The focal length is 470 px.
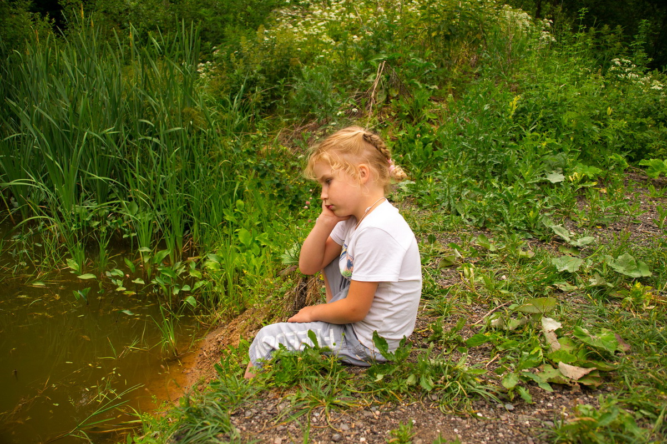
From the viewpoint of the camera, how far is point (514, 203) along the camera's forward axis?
3.10m

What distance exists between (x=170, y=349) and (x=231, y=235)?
104 centimetres

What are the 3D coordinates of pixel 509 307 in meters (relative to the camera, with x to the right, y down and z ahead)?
(0.86, 0.41, 2.30)

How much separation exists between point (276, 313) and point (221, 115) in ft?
7.88

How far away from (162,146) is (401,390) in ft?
9.24

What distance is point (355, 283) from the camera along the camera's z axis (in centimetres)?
176

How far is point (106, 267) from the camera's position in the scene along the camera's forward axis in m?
3.54

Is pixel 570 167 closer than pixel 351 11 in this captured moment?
Yes

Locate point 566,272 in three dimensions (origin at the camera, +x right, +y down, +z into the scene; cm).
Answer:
(126, 27, 255)

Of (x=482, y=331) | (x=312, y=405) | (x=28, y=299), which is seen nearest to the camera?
(x=312, y=405)

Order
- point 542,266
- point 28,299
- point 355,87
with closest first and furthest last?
point 542,266 → point 28,299 → point 355,87

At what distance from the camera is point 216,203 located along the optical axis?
3742 mm

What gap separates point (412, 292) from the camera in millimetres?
1854

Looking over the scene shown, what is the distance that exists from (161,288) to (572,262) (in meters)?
2.64

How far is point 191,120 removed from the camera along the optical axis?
391 centimetres

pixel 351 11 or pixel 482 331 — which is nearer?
pixel 482 331

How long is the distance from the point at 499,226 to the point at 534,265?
432 mm

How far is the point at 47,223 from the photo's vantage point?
3836mm

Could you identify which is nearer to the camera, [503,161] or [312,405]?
[312,405]

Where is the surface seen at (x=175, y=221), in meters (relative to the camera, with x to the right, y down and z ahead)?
(-1.17, -0.01, 3.48)

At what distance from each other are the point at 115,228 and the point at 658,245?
12.2 ft

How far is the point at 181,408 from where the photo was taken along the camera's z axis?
5.74 ft

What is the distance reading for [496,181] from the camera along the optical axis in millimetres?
3445
